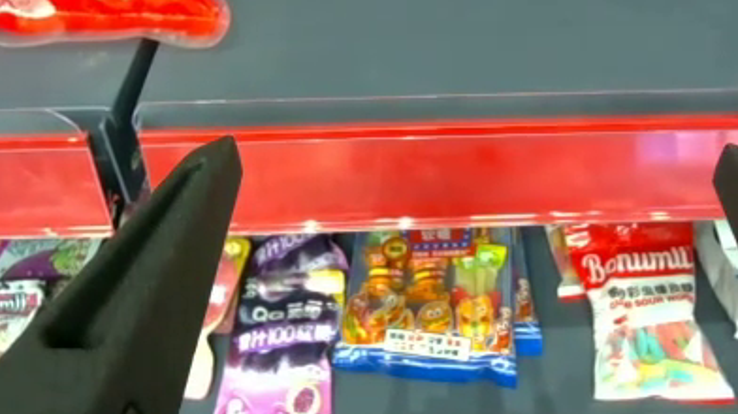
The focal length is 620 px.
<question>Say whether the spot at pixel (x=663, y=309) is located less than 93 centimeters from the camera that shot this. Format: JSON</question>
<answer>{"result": true}</answer>
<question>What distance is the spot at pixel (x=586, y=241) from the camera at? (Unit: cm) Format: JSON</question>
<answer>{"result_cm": 58}</answer>
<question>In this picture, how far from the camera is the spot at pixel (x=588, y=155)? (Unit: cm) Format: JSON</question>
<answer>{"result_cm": 21}</answer>
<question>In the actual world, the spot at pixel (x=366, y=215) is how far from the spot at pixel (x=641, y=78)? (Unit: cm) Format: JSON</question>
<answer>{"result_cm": 11}</answer>
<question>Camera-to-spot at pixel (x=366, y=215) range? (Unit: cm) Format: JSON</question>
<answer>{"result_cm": 22}</answer>
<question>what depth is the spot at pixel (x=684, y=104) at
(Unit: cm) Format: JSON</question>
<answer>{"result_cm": 20}</answer>
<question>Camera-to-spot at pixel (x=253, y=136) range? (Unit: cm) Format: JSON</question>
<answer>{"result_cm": 21}</answer>
